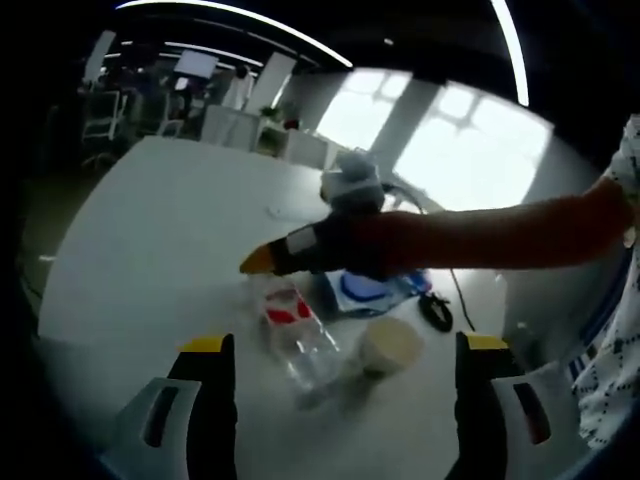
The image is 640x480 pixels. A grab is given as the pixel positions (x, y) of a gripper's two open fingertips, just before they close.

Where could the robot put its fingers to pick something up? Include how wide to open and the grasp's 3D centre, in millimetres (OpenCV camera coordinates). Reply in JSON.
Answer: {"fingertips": [[357, 325], [406, 378]], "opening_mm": 87, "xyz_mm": [46, 120, 214]}

